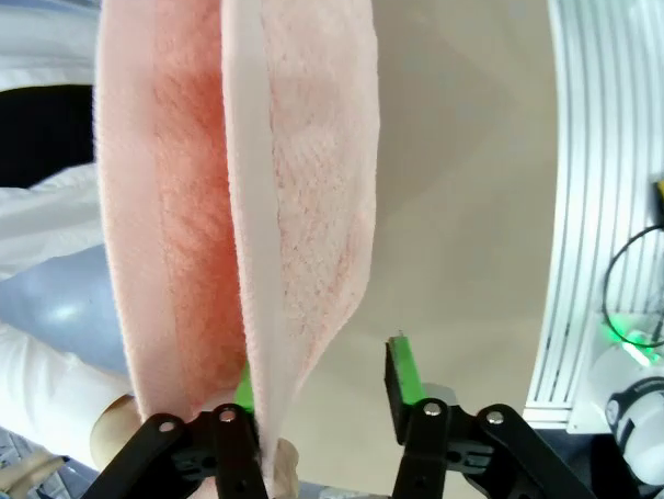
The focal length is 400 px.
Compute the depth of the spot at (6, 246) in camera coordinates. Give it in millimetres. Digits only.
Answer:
387
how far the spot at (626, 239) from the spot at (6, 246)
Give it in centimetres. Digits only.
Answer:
90.1
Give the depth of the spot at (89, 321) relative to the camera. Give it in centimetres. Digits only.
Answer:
191.5
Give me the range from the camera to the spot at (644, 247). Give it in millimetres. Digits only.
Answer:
505
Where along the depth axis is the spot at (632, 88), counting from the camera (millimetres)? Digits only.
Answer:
460
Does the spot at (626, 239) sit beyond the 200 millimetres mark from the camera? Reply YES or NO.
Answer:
YES.
